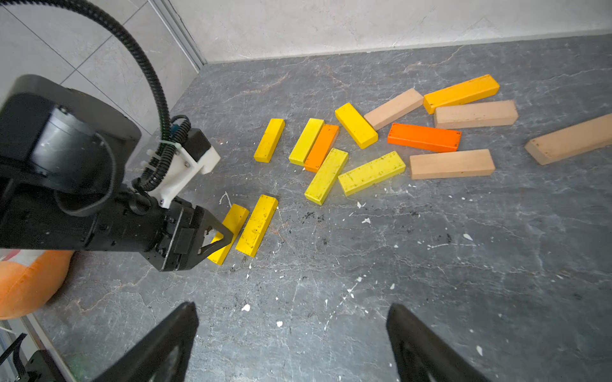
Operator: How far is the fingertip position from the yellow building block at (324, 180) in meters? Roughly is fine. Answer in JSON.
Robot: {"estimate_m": 0.25}
